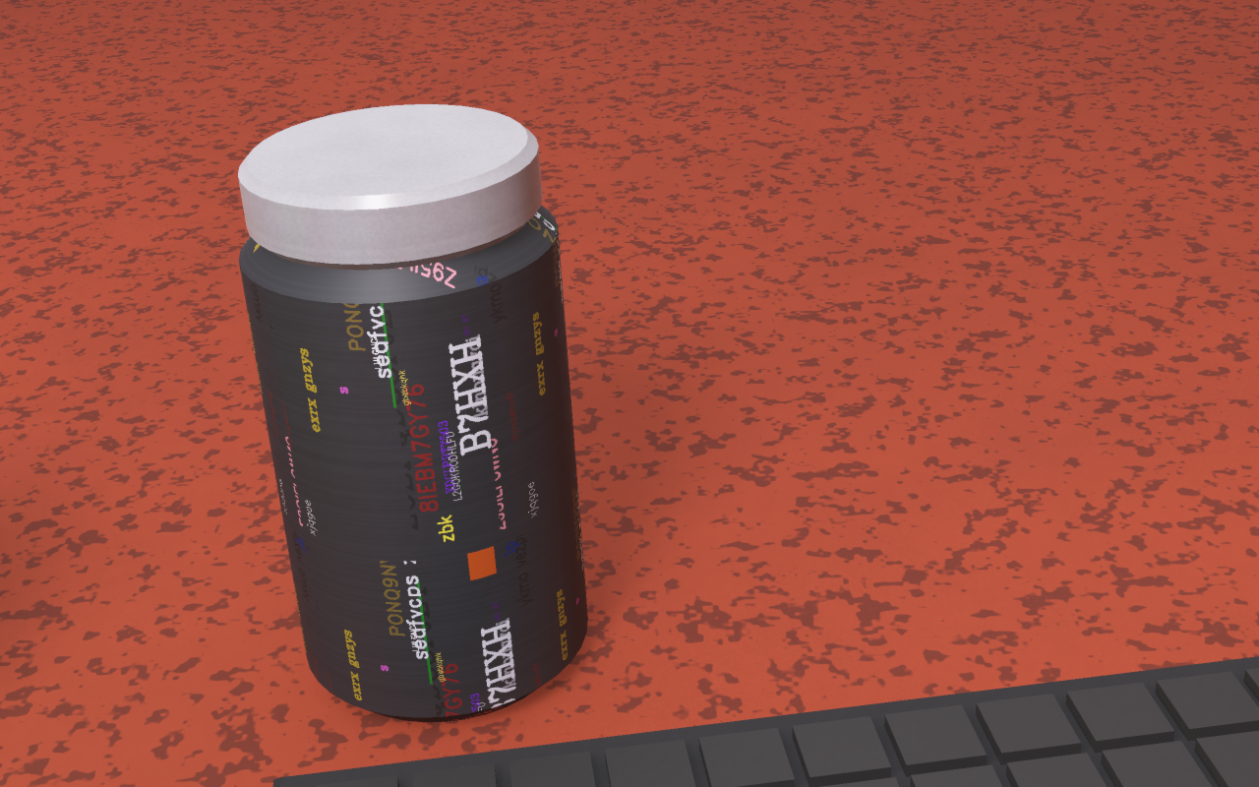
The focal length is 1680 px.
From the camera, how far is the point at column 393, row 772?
13.2 in
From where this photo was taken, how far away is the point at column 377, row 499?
13.3 in
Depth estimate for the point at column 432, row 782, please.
12.9 in
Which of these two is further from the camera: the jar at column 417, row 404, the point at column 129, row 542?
the point at column 129, row 542
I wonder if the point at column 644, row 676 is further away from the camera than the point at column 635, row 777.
yes
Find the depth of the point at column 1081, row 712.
13.2 in
